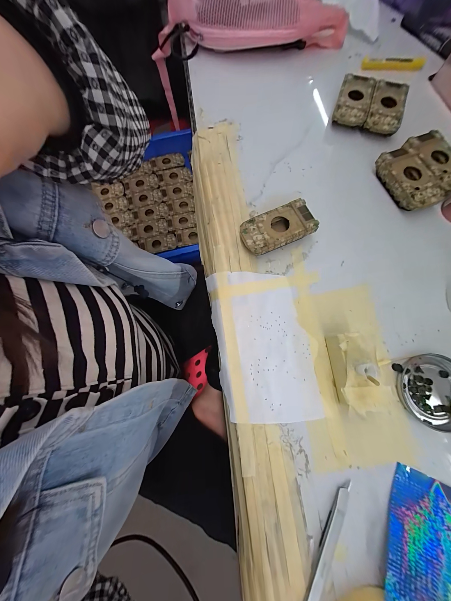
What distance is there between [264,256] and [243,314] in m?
0.088

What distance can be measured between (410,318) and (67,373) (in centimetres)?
37.0

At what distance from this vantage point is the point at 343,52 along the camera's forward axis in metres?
0.381

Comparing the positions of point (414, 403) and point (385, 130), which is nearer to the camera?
point (414, 403)

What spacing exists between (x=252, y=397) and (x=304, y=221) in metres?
0.233

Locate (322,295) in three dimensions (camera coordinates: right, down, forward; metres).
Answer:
(0.127, -0.007, 0.264)

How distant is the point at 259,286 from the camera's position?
10.56 inches

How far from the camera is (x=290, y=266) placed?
0.906ft

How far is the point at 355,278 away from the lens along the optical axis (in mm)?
271

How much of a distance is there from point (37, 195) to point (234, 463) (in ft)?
1.005

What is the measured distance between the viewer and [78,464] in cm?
15.1

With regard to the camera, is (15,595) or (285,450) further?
(285,450)

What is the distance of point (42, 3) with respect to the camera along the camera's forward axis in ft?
0.305

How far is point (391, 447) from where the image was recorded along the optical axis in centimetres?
22.0

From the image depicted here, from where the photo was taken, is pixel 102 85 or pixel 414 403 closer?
pixel 102 85

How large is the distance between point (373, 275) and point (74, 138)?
34.1 cm

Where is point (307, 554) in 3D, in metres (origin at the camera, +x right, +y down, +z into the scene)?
(0.080, 0.247, 0.195)

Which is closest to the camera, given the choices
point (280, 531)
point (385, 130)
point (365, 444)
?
point (280, 531)

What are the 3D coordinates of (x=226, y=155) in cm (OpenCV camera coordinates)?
(0.1, -23.7, 32.8)

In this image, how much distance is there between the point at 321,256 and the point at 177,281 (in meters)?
0.219

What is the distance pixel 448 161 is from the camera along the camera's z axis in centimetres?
28.3

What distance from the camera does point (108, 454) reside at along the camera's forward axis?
17.1 centimetres

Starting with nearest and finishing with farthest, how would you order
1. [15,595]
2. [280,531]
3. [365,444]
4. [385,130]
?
[15,595] < [280,531] < [365,444] < [385,130]
